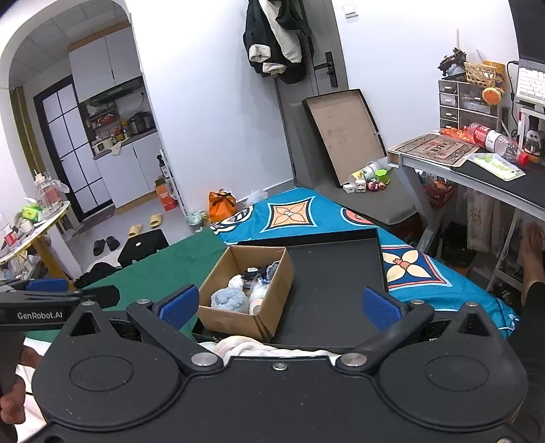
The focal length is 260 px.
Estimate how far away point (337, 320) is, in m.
0.479
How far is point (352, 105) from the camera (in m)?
1.077
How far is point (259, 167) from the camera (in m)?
1.910
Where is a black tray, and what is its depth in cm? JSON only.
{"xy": [333, 265], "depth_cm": 61.3}
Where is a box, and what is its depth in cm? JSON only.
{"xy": [260, 326], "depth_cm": 43.0}
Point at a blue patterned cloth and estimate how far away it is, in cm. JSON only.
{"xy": [299, 211], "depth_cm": 87.3}
